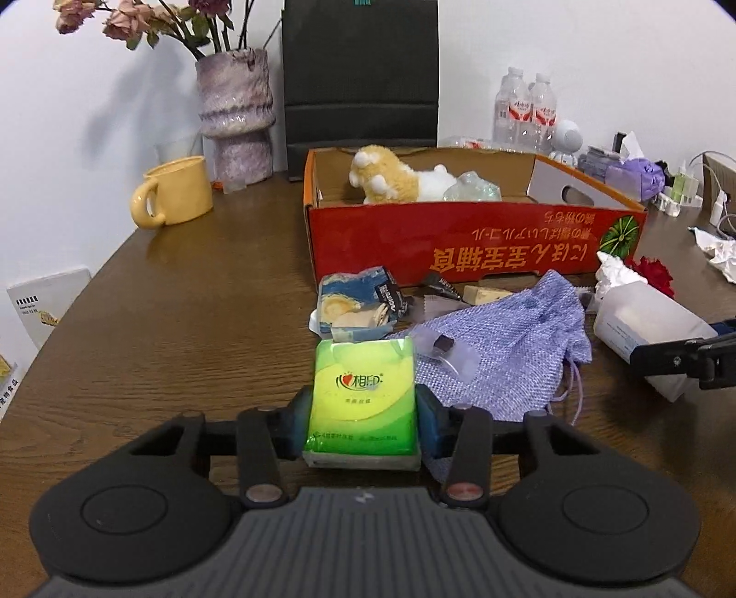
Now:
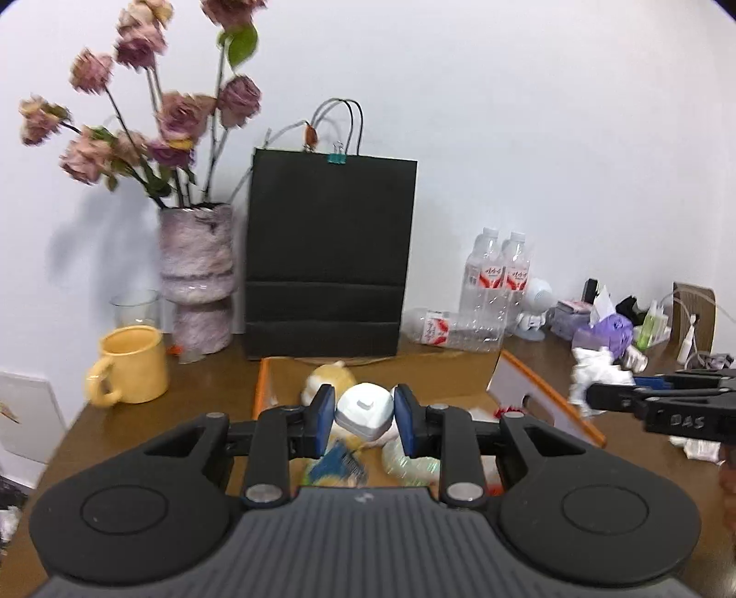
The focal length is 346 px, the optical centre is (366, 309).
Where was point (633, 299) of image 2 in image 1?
[663, 164]
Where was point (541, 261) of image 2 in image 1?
[569, 106]
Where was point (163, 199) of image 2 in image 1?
[202, 48]
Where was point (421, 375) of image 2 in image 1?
[461, 169]
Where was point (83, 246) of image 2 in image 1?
[118, 123]
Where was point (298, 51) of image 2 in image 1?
out of view
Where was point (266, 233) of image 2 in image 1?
[302, 64]
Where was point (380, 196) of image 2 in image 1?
[406, 27]
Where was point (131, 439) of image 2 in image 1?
[176, 245]
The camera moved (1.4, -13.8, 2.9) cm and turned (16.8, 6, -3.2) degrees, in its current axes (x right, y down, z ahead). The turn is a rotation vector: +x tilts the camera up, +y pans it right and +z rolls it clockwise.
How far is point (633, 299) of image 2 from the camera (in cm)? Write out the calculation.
In image 1: (663, 164)
Lens distortion: too large to triangulate
Depth ≈ 84.2 cm
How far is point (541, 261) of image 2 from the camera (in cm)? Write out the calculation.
In image 1: (569, 106)
Lens distortion: too large to triangulate
Depth ≈ 73.1 cm
